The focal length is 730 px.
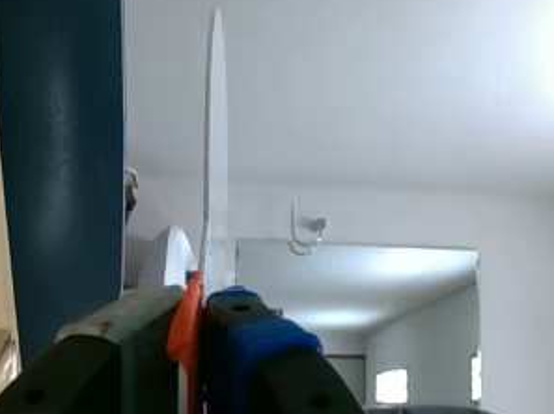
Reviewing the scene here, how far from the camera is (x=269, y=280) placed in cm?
290.9

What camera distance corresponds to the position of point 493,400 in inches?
99.42

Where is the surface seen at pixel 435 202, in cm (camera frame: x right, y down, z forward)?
(58.4, -1.3, 272.7)

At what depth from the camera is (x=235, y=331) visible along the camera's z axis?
0.10 metres

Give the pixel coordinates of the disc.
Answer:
(217,151)

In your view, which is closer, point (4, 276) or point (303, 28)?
point (4, 276)

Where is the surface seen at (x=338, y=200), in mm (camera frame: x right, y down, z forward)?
(226, -19, 2725)

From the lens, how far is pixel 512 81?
2.00 metres

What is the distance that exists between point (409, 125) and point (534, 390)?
1062mm

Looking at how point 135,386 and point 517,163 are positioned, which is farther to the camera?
point 517,163

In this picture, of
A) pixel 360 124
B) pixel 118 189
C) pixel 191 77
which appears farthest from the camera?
pixel 360 124

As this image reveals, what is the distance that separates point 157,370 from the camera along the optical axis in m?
0.10

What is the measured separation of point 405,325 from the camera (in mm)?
3139

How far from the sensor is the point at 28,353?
585 mm

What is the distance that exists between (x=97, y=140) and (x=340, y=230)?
2134 millimetres

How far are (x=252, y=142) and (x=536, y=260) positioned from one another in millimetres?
1129

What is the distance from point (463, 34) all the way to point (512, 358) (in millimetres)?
1277

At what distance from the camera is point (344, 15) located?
5.802 feet
